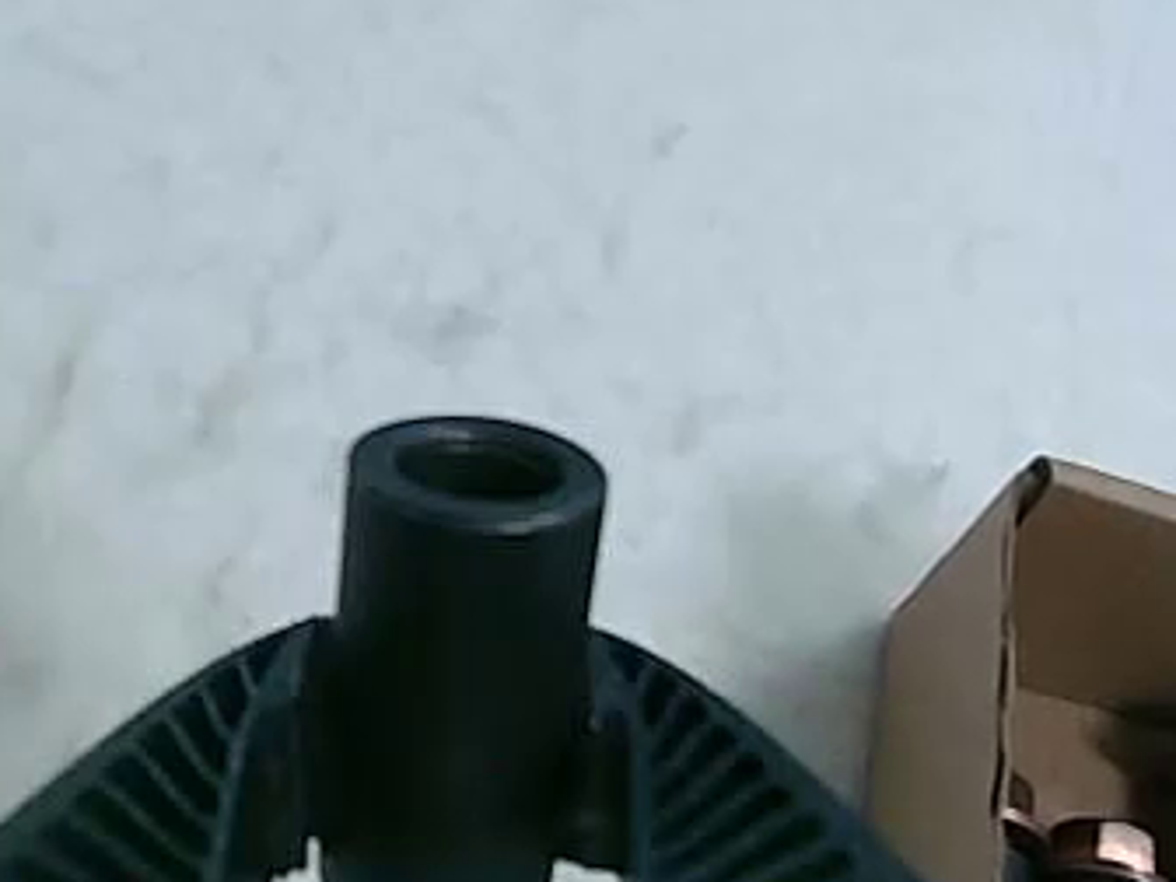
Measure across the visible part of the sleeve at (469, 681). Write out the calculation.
Real size ≈ 2.2 cm
Endpoints: (309, 670), (588, 690)
Size in pixels = √((588 − 309)² + (690 − 670)²) = 280 px
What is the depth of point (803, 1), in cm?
33.9
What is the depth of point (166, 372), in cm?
25.5
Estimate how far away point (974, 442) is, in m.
0.280
